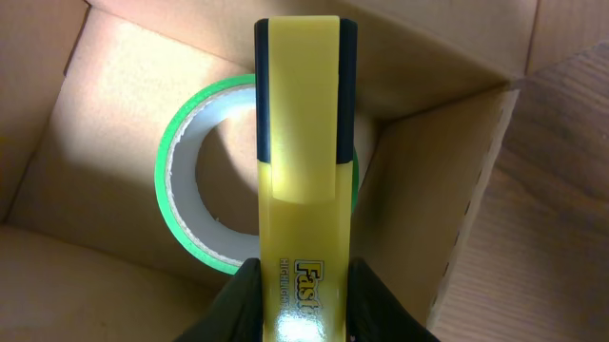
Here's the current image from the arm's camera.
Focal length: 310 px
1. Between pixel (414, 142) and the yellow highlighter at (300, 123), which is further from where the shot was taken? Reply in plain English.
I think pixel (414, 142).
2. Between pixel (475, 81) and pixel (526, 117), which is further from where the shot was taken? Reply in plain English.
I think pixel (526, 117).
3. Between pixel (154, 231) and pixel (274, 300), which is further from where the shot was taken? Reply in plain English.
I think pixel (154, 231).
